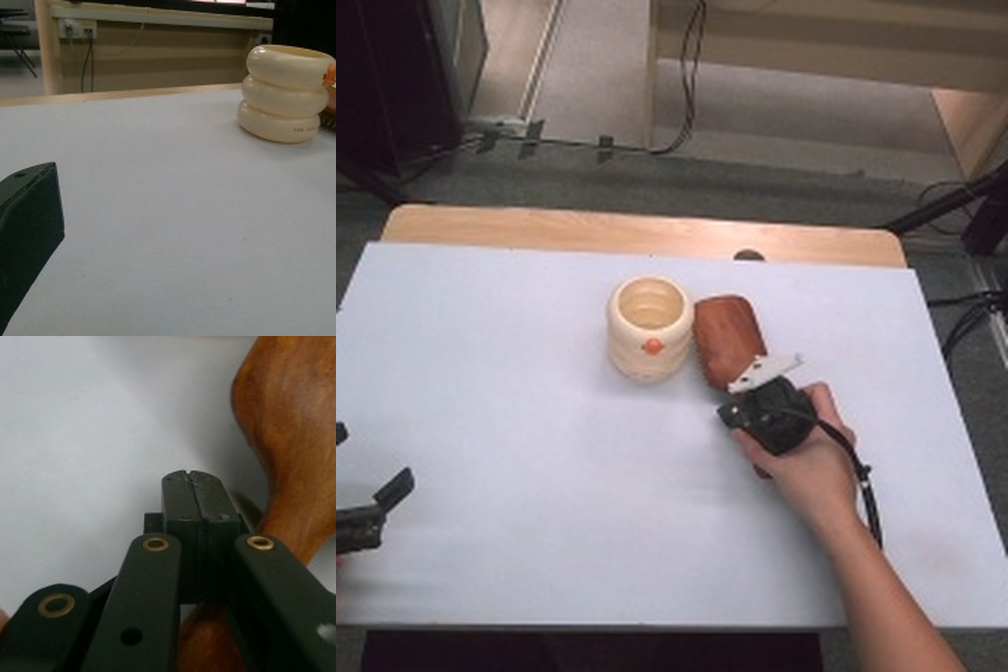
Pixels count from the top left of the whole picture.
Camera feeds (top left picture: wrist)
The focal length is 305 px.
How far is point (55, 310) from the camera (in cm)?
15.4
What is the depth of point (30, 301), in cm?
15.7
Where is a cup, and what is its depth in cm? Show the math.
Pixel: (287, 94)
Opposite edges: (243, 86), (327, 102)
Apparent size = √((327 - 243)² + (102 - 86)²) = 86 px
Real size ≈ 9.7 cm
Depth = focal length × real size / apparent size = 305 × 9.7 / 86 = 34.4 cm
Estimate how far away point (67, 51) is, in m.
1.45
